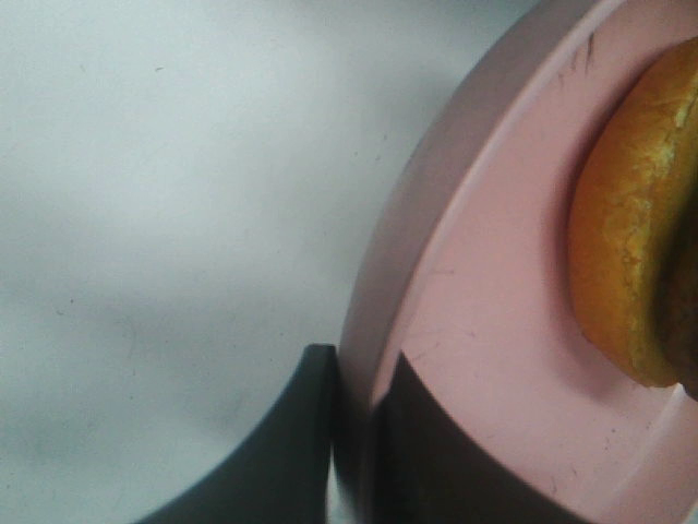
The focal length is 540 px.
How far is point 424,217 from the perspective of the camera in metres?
0.09

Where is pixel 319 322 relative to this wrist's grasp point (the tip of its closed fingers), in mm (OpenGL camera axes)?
(-15, -10, -152)

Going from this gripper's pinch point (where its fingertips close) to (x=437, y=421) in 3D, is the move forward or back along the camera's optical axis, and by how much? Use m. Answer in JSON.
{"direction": "back", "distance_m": 0.037}

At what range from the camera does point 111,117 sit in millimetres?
202

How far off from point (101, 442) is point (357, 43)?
0.20 meters

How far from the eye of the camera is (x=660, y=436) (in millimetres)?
179

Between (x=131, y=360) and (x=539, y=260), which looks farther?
(x=131, y=360)

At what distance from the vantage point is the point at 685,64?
13.0cm

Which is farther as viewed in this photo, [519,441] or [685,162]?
[519,441]

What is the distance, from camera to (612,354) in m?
0.14

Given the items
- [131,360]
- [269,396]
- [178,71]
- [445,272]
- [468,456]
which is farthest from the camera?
[269,396]

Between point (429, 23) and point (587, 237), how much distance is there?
0.509ft

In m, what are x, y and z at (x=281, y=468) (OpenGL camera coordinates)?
(-0.009, -0.029, -0.071)

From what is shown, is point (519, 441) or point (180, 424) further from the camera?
point (180, 424)

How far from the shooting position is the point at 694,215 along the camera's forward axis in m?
0.13

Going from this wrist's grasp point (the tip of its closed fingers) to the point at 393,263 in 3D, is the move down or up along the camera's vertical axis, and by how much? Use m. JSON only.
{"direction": "up", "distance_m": 0.027}

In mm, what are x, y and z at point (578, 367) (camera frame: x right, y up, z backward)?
(66, -36, -158)

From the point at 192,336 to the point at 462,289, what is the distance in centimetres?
15.3

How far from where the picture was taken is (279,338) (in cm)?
26.4

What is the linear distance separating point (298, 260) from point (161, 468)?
114 mm

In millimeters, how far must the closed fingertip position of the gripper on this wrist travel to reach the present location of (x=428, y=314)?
23

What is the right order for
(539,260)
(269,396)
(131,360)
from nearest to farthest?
(539,260) → (131,360) → (269,396)

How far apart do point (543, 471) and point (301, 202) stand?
146 mm

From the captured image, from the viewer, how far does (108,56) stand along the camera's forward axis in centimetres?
19.6

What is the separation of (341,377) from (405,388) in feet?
0.04

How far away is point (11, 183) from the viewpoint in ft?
0.63

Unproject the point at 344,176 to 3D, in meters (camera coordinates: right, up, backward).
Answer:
(-0.002, 0.030, -0.256)
